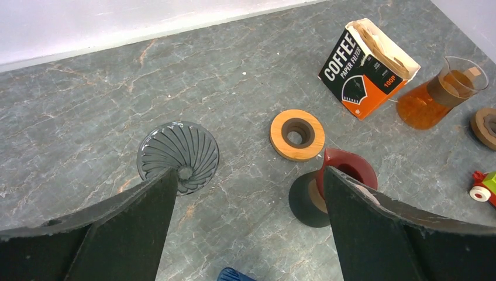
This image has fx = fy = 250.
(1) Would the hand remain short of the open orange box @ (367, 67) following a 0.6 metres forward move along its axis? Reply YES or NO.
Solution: NO
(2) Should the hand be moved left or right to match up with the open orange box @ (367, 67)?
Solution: Right
